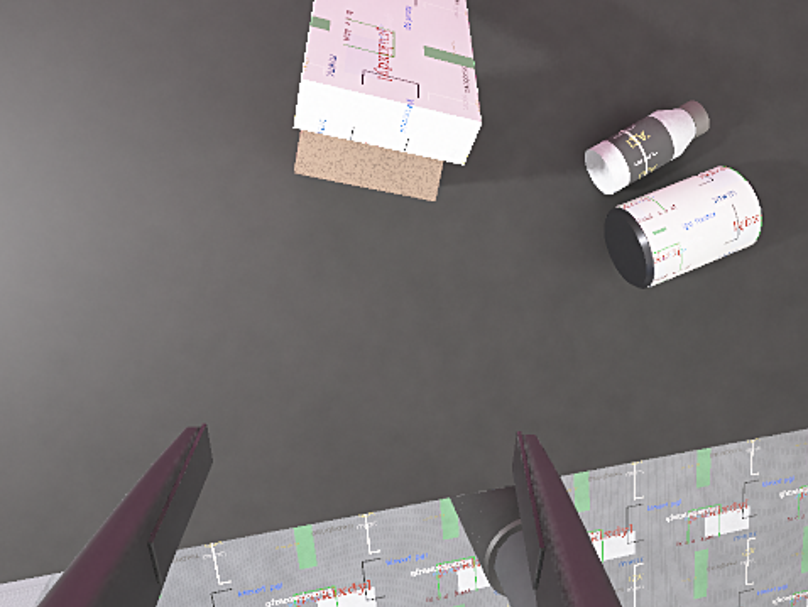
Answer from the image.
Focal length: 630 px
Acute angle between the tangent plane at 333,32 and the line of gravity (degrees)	40
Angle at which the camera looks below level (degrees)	74
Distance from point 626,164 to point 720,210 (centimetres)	8.4
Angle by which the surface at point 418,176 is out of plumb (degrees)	90
